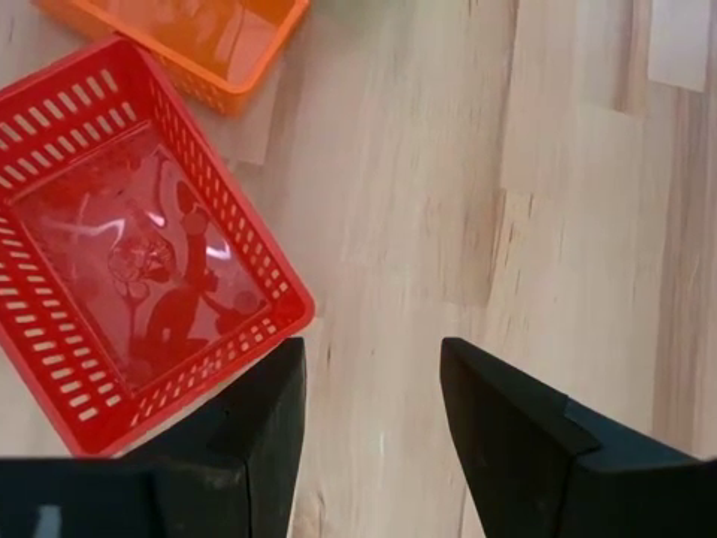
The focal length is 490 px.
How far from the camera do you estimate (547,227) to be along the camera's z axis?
0.291 metres

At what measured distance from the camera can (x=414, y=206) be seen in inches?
10.91

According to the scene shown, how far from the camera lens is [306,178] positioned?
10.54 inches

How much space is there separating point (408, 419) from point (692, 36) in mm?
309

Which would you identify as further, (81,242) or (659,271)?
(659,271)

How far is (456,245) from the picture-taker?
279 mm

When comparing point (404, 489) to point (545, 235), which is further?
point (545, 235)

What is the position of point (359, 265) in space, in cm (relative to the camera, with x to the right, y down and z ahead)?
(0.0, -0.2, 26.7)

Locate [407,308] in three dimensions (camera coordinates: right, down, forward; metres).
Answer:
(0.026, 0.022, 0.269)

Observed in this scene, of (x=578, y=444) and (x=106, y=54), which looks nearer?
(x=578, y=444)

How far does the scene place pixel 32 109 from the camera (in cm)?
20.4

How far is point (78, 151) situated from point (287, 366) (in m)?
0.213

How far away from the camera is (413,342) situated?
0.876 ft

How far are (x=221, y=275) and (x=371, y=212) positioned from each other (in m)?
0.088

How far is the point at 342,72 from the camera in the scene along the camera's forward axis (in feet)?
0.915

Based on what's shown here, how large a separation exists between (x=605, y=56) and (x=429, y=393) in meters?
0.239

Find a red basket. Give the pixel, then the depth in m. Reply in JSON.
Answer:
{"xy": [115, 238], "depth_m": 0.242}

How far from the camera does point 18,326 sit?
187 millimetres
